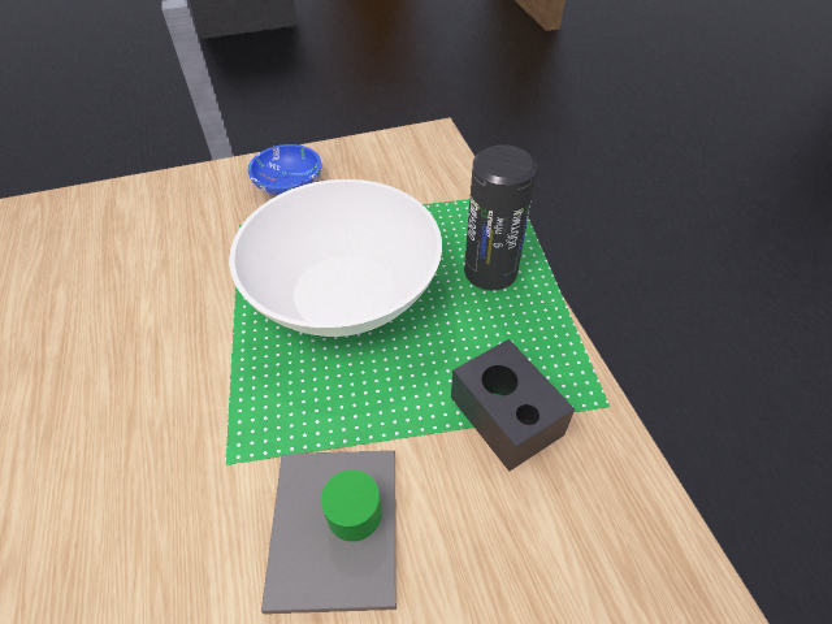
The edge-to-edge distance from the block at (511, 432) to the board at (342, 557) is 6.6 cm.
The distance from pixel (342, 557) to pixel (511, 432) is 14.6 cm.
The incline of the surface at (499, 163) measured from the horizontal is 0 degrees.
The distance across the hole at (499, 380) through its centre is 2.8 cm.
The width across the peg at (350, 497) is 3.9 cm.
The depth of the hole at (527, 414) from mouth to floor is 2.2 cm.
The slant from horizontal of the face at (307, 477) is 0 degrees.
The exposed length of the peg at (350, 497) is 3.1 cm.
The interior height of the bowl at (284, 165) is 2.2 cm.
